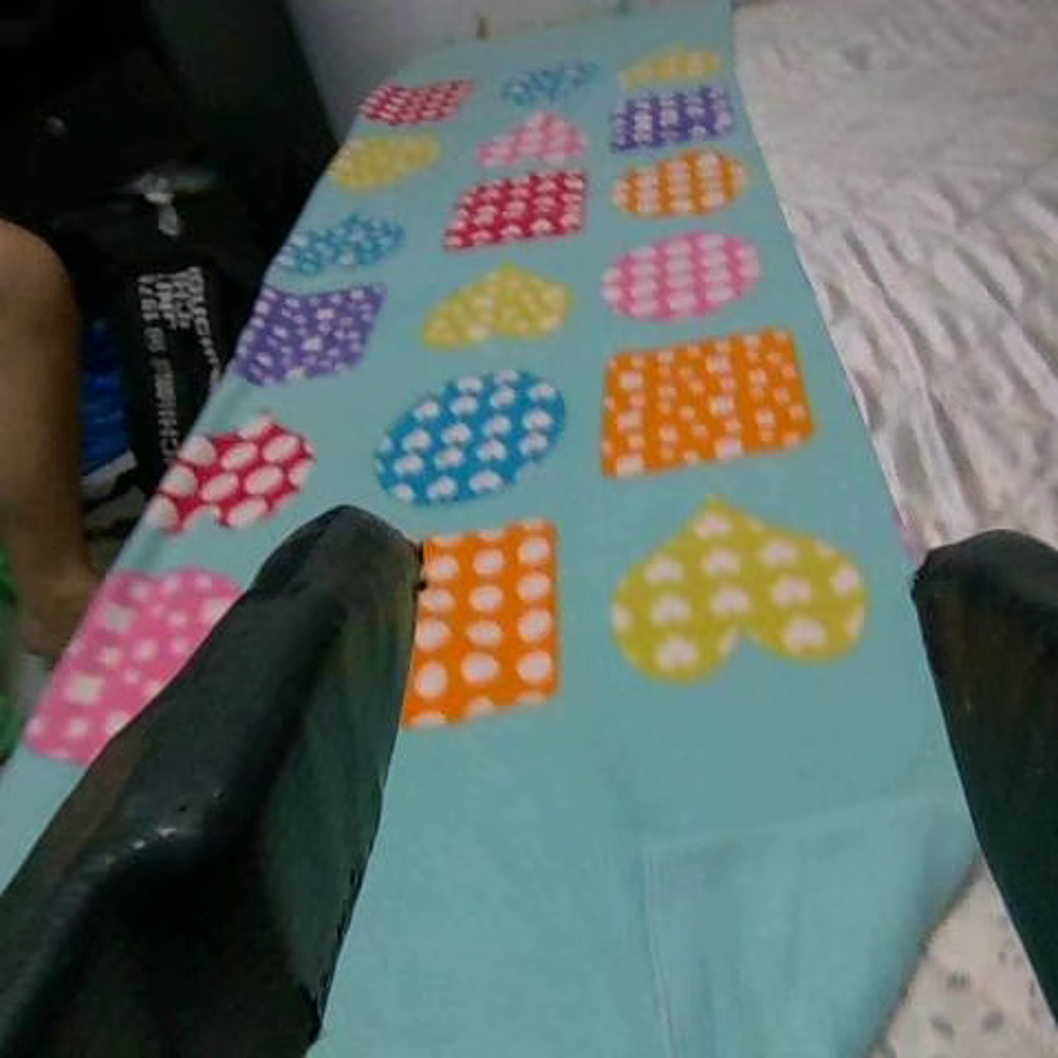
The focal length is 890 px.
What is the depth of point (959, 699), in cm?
9.4
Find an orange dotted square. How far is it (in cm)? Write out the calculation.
Position in the image: (715, 397)
Opposite edges: (606, 417), (804, 385)
Apparent size = √((804 - 606)² + (417 - 385)²) = 201 px
True size ≈ 13.4 cm
Depth = focal length × true size / apparent size = 890 × 13.4 / 201 = 59.3 cm
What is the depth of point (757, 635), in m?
0.448
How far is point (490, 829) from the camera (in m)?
0.395
